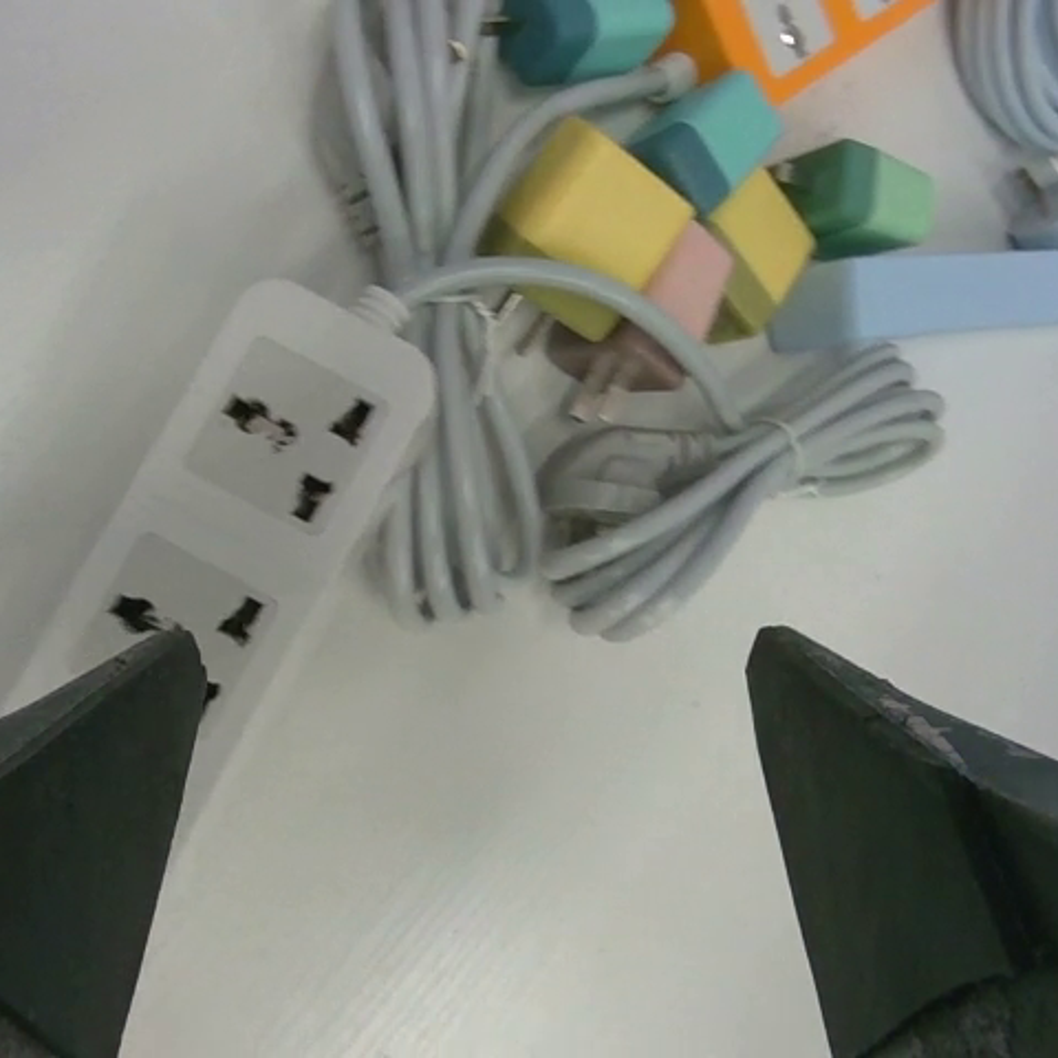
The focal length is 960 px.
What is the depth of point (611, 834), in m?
0.315
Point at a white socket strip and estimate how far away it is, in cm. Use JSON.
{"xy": [256, 497], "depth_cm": 20.4}
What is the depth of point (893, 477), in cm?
35.0
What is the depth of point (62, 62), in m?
0.225
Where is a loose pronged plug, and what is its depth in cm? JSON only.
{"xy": [613, 386], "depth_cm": 28.3}
